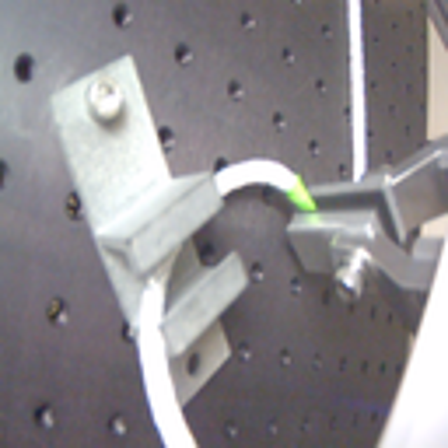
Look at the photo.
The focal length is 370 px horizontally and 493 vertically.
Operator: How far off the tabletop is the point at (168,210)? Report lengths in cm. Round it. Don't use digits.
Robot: three centimetres
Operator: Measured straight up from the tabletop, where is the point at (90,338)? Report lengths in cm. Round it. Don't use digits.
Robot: zero centimetres
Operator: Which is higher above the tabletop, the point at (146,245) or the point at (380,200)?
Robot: the point at (380,200)
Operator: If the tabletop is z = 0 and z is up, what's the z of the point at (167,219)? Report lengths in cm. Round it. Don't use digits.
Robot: three centimetres
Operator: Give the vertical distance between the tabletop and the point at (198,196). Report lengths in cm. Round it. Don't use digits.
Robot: three centimetres
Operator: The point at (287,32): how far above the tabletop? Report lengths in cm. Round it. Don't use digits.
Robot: zero centimetres
